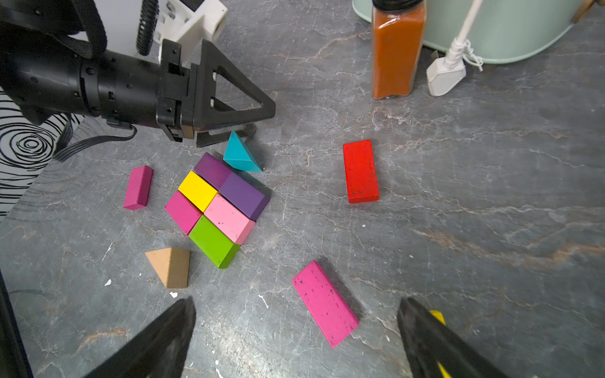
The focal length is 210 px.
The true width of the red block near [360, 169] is 29 millimeters.
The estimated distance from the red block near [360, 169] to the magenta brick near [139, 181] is 315 millimeters.
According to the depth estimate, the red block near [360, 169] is 217 millimeters from the camera.
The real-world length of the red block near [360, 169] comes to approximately 62 millimeters.
